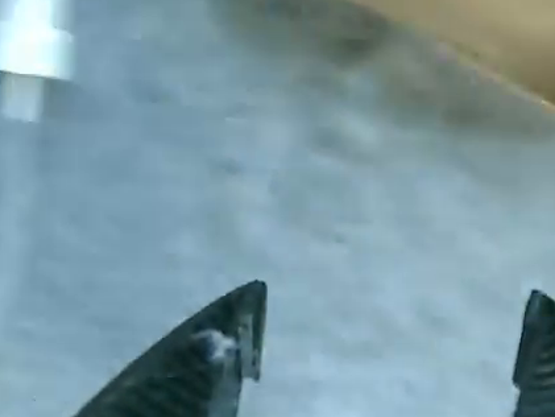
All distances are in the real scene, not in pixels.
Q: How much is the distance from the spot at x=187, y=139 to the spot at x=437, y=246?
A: Around 0.106 metres
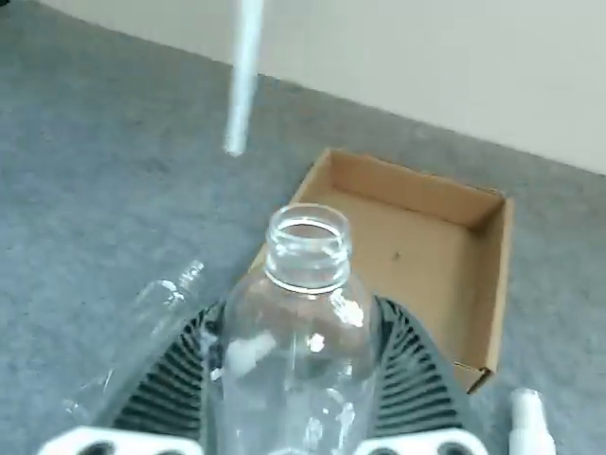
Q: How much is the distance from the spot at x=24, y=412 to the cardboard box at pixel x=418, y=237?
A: Around 0.288 metres
